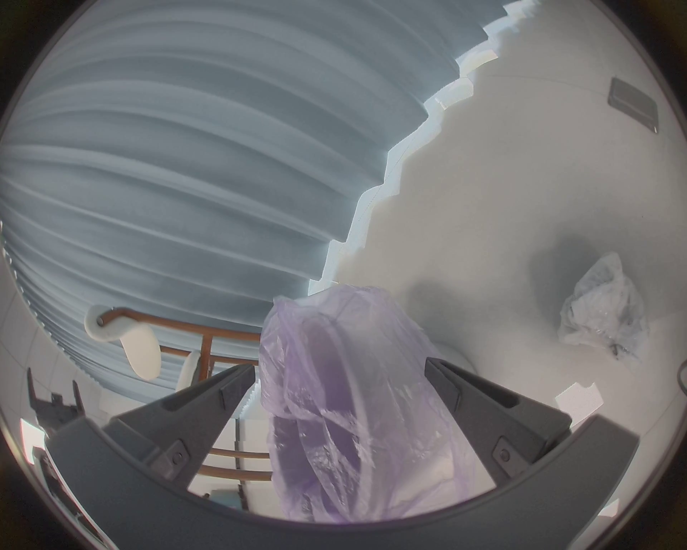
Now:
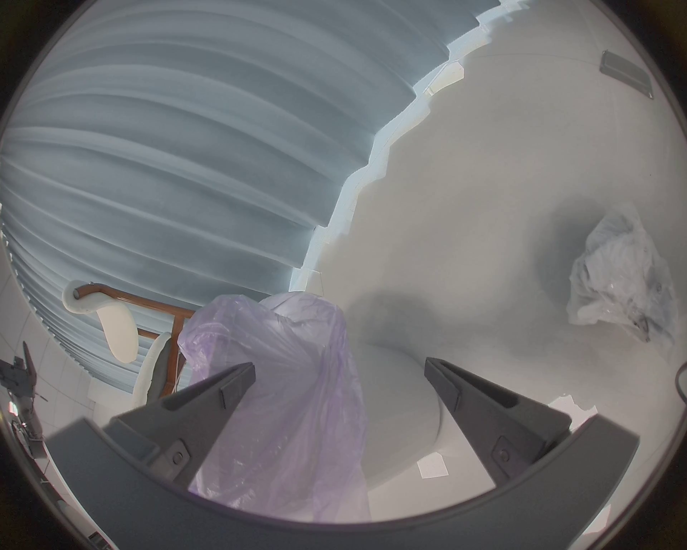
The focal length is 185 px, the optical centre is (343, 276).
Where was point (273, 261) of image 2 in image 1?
[291, 275]
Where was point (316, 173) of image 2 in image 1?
[332, 190]
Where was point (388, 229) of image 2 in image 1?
[408, 250]
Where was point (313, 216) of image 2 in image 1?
[331, 232]
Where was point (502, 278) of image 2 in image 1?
[510, 302]
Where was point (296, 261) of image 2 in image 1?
[315, 274]
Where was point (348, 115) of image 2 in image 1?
[362, 133]
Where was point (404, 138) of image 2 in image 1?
[418, 157]
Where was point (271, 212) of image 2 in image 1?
[289, 228]
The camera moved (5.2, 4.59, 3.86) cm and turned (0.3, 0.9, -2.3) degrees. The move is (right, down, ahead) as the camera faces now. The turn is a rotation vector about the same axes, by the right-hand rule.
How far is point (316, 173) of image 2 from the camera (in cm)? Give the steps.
In image 1: (332, 190)
Lens distortion: too large to triangulate
Depth ≈ 53.6 cm
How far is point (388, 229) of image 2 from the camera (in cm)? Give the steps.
In image 1: (408, 250)
Lens distortion: small
Without the rotation = (408, 250) rotated by (-0.3, -0.9, 2.3) degrees = (406, 254)
Disparity in y = 254 - 229 = 25 px
Pixels from centre = 254 - 276 = -22 px
Depth = (focal length · move down - pixels from centre · move ahead) / disparity = (185 · 4.59 - (-22) · 3.86) / 25 = (849.15 - (-84.92)) / 25 = 934.07 / 25 = 37.4 cm
